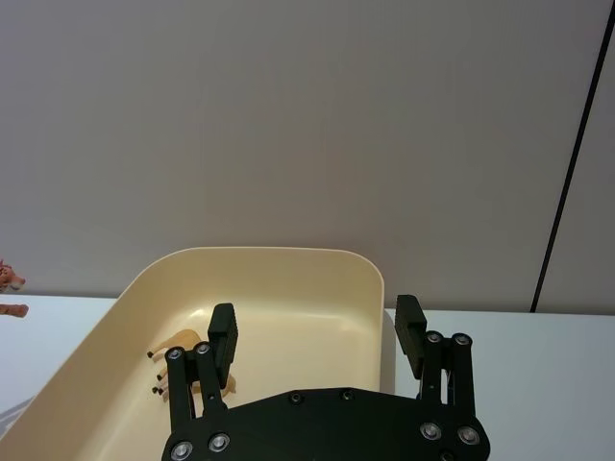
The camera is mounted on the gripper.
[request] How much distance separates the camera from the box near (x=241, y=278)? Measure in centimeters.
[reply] around 40.8 centimeters
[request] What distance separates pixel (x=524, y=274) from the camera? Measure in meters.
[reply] around 0.358 meters
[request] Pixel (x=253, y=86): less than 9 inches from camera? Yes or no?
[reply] no
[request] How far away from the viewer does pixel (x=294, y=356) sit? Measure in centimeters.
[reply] around 37.8 centimeters
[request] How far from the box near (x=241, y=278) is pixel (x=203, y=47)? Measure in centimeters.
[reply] around 22.7 centimeters
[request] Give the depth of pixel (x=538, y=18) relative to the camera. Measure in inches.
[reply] around 9.4 inches
